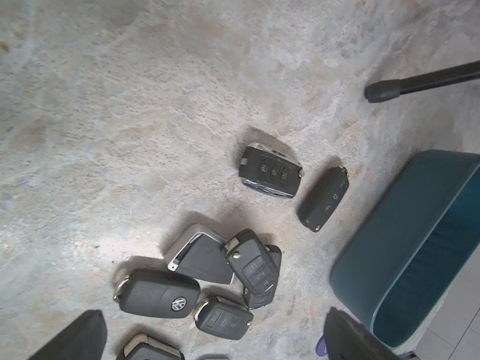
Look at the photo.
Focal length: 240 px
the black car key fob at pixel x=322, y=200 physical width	3 cm
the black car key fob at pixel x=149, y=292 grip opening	3 cm
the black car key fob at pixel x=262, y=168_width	3 cm
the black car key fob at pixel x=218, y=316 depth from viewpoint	22 cm
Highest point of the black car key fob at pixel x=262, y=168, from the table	2 cm
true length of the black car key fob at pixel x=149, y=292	7 cm
